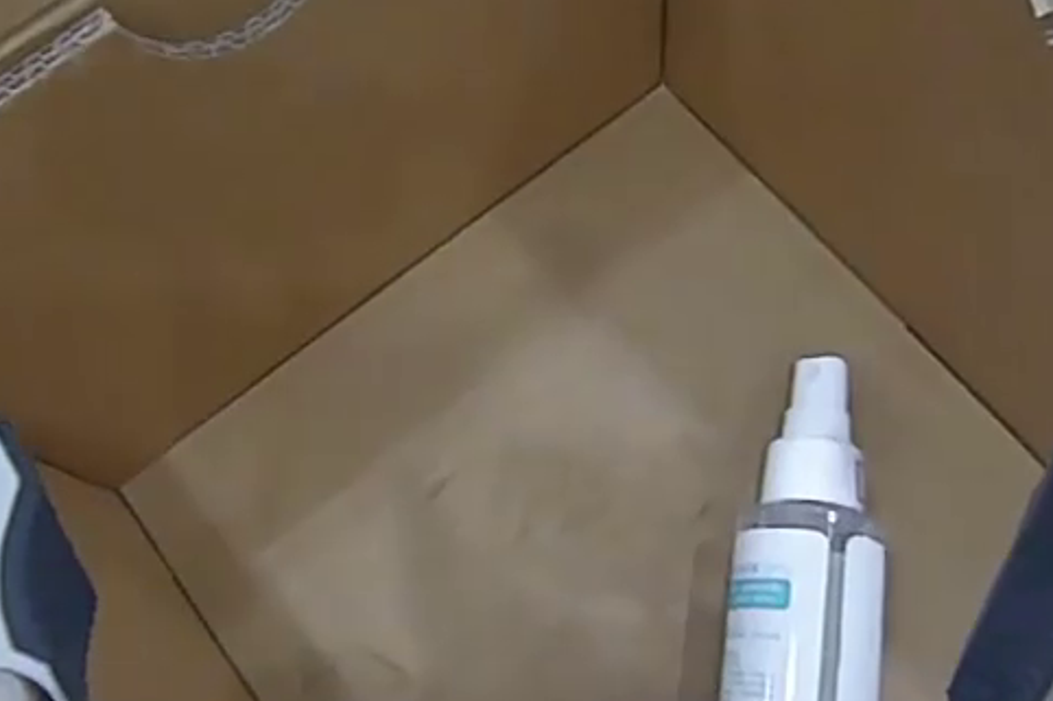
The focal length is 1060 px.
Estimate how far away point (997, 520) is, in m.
0.294
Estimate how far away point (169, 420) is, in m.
0.303
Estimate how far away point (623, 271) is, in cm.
32.4
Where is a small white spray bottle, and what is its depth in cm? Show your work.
Position in the image: (800, 651)
Opposite edges: (723, 627), (883, 637)
Span in pixels = sqrt((883 - 723)^2 + (637 - 627)^2) = 160 px
True span: about 3.9 cm
Distance = focal length * true span / span in pixels = 1060 * 3.9 / 160 = 25.8 cm
